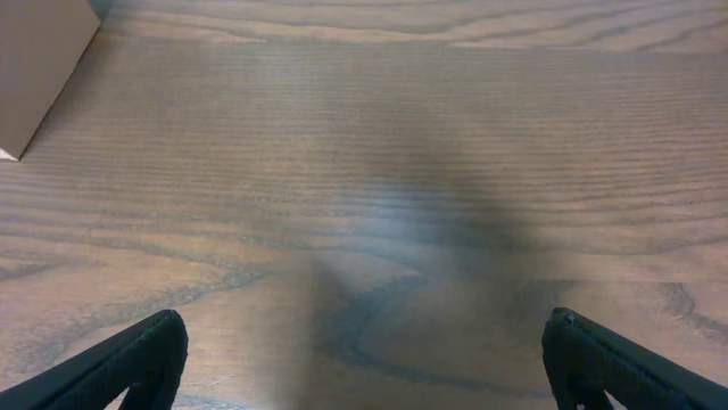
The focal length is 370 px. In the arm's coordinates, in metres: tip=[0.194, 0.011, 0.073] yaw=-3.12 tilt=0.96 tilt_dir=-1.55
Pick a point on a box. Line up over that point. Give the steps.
Box: pixel (49, 27)
Where the gripper would land: (360, 375)
Gap right in the image ≈ -0.212 m
Gap up in the image ≈ 0.206 m
Image right, in the arm's axes = (cos(yaw), sin(yaw)) = (cos(-3.12), sin(-3.12)) = (-1.000, -0.022)
Image up, in the arm's axes = (-sin(yaw), cos(yaw)) = (0.022, -1.000)
Move = gap right × image right + gap up × image up = -0.212 × (-1.000, -0.022) + 0.206 × (0.022, -1.000) = (0.217, -0.201) m
Target = tip + move = (0.194, 0.011) + (0.217, -0.201) = (0.411, -0.190) m
Distance to move = √(0.217² + (-0.201)²) = 0.296 m
Lined up already (within 0.02 m)? 0.296 ≥ 0.02, so no
